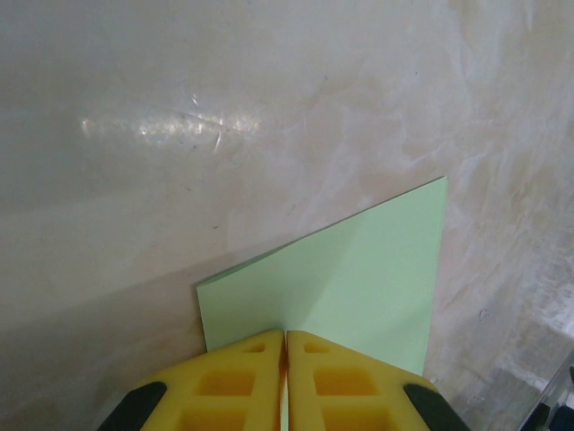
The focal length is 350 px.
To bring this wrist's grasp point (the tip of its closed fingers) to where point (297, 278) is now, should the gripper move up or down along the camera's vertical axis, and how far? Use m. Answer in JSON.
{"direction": "up", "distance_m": 0.019}

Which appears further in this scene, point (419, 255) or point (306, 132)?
point (419, 255)

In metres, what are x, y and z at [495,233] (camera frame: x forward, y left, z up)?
(0.173, -0.106, -0.008)

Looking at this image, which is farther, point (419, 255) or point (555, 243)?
point (555, 243)

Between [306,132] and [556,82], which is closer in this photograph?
[306,132]

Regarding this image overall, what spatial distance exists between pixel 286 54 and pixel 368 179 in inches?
1.65

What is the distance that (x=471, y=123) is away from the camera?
127mm

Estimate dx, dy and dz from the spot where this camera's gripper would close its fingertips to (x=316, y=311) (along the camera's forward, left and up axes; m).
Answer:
(0.006, -0.009, 0.008)

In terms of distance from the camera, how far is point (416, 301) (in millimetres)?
138

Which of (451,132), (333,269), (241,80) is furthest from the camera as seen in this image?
(451,132)

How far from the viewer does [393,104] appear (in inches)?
3.78

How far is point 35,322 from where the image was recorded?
0.055 meters

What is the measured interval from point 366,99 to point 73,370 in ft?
0.281

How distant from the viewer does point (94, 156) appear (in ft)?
0.178

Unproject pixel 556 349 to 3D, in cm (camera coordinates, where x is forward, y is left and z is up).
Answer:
(40.1, -31.6, -15.0)

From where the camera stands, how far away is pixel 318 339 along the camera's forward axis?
84 millimetres

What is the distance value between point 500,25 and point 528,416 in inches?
17.94

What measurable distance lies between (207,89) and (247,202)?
0.024 metres

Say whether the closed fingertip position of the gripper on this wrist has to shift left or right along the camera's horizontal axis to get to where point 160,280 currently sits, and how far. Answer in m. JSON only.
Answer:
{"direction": "left", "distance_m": 0.024}

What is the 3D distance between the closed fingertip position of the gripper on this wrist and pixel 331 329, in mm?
19

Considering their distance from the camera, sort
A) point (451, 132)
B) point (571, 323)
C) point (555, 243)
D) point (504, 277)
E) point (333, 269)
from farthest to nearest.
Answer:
point (571, 323) > point (555, 243) > point (504, 277) > point (451, 132) > point (333, 269)

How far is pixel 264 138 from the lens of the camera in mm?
73

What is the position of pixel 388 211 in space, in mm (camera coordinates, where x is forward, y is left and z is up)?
(108, -33, 2)

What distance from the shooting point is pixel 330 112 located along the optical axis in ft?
0.270

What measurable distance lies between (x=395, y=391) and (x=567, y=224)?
0.289 m

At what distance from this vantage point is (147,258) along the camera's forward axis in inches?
2.53
